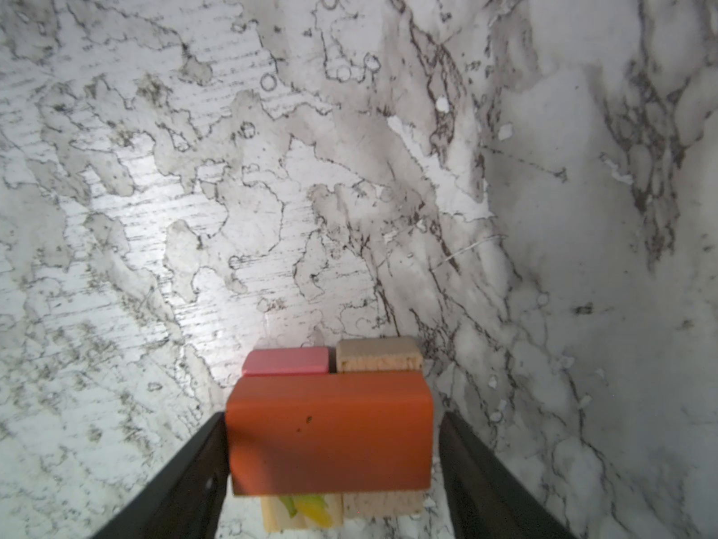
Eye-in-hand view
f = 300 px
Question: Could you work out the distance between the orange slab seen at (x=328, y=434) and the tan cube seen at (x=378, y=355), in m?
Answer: 0.03 m

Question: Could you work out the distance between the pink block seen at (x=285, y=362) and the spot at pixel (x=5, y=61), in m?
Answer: 0.13 m

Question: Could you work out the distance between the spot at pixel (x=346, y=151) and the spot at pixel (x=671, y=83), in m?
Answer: 0.11 m

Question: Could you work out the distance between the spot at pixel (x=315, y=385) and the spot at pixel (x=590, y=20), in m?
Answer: 0.14 m

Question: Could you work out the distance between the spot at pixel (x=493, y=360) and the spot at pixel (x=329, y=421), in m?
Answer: 0.07 m

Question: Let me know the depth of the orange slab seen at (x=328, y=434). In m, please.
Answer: 0.09 m

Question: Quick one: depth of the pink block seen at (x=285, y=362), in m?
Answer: 0.10 m

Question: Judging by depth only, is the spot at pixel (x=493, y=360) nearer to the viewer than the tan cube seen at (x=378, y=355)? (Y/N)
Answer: N

